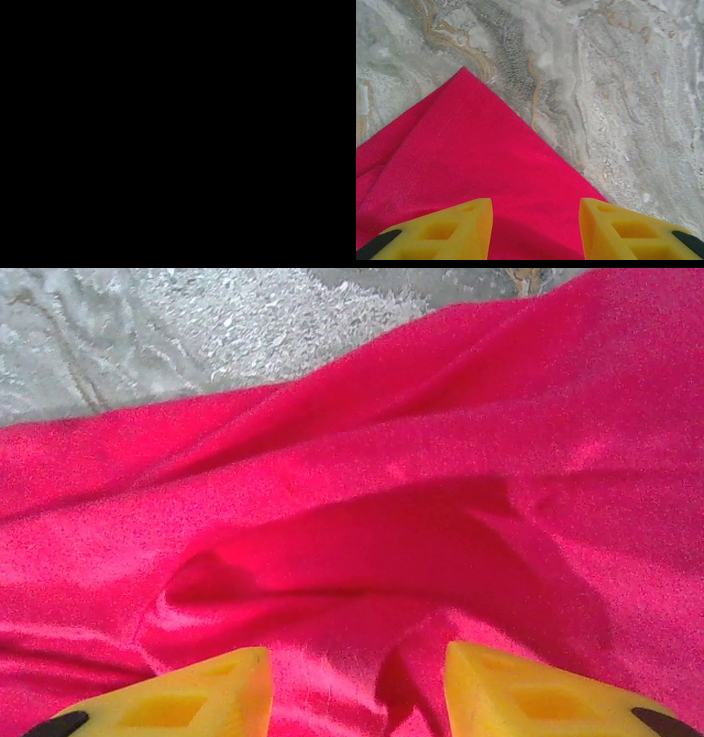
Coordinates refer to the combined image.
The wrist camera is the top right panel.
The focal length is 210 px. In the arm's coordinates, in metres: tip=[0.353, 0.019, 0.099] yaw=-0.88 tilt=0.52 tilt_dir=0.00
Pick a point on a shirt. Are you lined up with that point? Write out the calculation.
Shirt: pixel (464, 162)
Where the gripper would land: (502, 172)
Offset right in the image ≈ -0.027 m
Offset up in the image ≈ 0.009 m
Image right, in the arm's axes = (cos(yaw), sin(yaw)) = (cos(-0.88), sin(-0.88)) = (0.637, -0.771)
Image up, in the arm's axes = (-sin(yaw), cos(yaw)) = (0.771, 0.637)
Move = offset right * image right + offset up * image up = -0.027 * (0.637, -0.771) + 0.009 * (0.771, 0.637) = (-0.010, 0.027) m
New position = tip + move = (0.353, 0.019) + (-0.010, 0.027) = (0.343, 0.046) m
Length of the move = sqrt((-0.010)^2 + 0.027^2) = 0.029 m
Lined up (within 0.02 m)? 0.029 >= 0.02, so no
